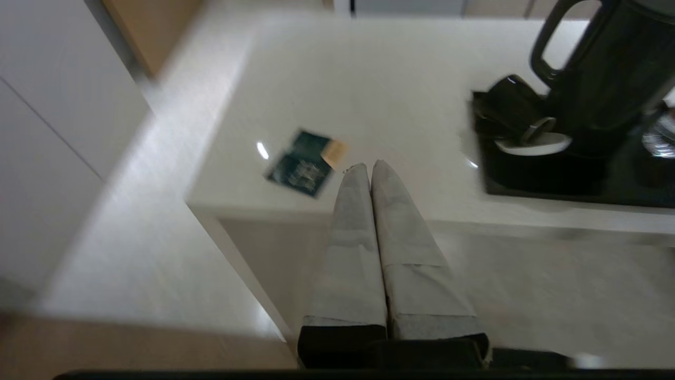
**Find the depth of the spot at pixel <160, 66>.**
2.18 metres.

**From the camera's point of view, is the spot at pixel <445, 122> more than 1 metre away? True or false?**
False.

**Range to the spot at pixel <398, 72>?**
0.71 metres.

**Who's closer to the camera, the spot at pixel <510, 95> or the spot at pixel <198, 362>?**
The spot at pixel <510, 95>.

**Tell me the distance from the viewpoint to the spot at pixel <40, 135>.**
1.40 metres.

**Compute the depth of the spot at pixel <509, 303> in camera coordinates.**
1.25 metres.

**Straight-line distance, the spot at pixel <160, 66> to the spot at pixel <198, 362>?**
1.82 metres.

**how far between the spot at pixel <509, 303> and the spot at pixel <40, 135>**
1.97 metres.

